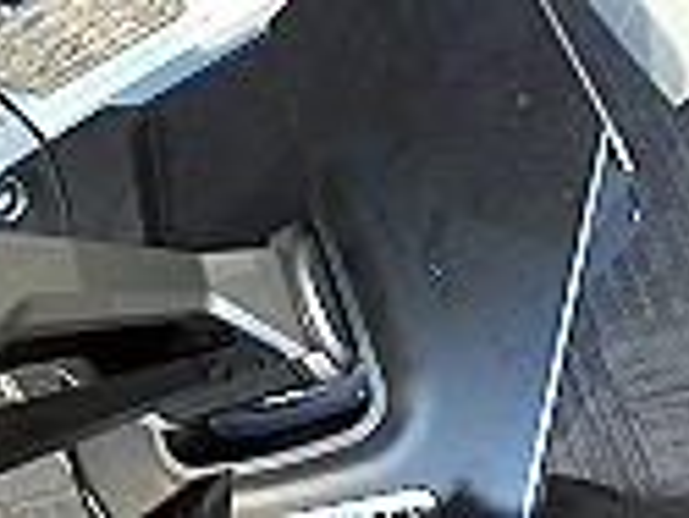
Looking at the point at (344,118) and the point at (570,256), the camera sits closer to the point at (570,256).
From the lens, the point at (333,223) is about 0.434 meters away.
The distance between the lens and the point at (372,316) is 0.409 meters.
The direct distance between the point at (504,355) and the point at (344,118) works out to 0.248 meters.
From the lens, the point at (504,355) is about 0.375 meters away.
